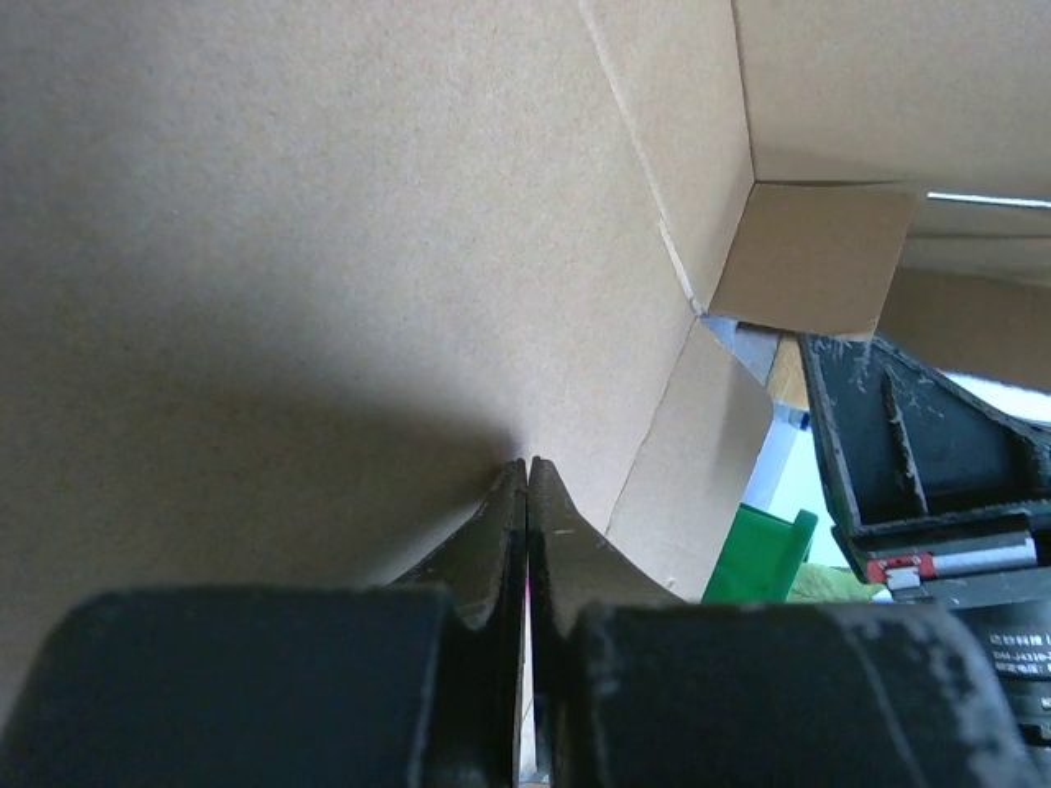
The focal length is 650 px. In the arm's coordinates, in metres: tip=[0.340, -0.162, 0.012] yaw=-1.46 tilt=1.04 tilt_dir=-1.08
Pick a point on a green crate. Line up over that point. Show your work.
Green crate: pixel (764, 550)
Spot straight below the gripper: (510, 473)
Error right in the picture ≈ 0.185 m
Error up in the picture ≈ -0.162 m
Picture right, in the arm's axes = (cos(yaw), sin(yaw)) = (cos(-1.46), sin(-1.46)) = (0.111, -0.994)
Picture up, in the arm's axes = (-sin(yaw), cos(yaw)) = (0.994, 0.111)
Move = error right × picture right + error up × picture up = 0.185 × (0.111, -0.994) + (-0.162) × (0.994, 0.111) = (-0.140, -0.202) m
Goal = tip + move = (0.340, -0.162) + (-0.140, -0.202) = (0.200, -0.364) m
Distance to move = √((-0.140)² + (-0.202)²) = 0.246 m
Lined up to begin with (within 0.02 m)? 0.246 ≥ 0.02, so no
